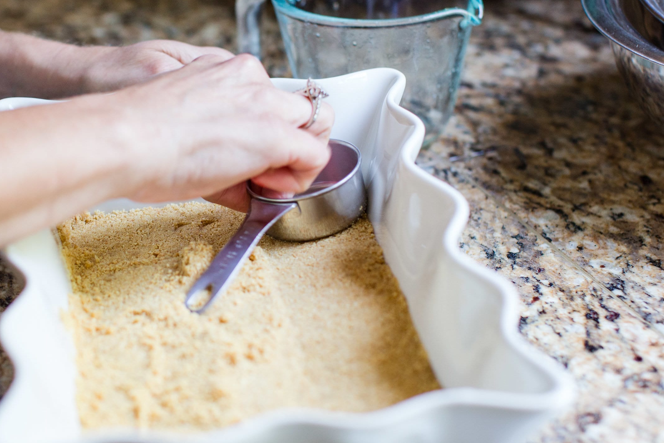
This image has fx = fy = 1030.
Is the pressed crumb crust less than 270 millimetres from the camera? Reply YES or NO.
NO

Which one is closer to the lens, point (24, 50) or point (605, 379), in this image?
point (605, 379)

What's the camera depth reading for the stainless measuring spoon?
approx. 596 millimetres

what is distance of point (287, 241) to the camera
approx. 610 millimetres

From this vantage point, how far off is point (662, 263)?
approx. 630 millimetres

Estimate, in the real 3D scene, the distance from the pressed crumb crust located at (243, 334) to the stainless measuring spoon located at (288, 219).
approx. 92 millimetres

Point (605, 379) from point (662, 263), distance?
approx. 118 millimetres

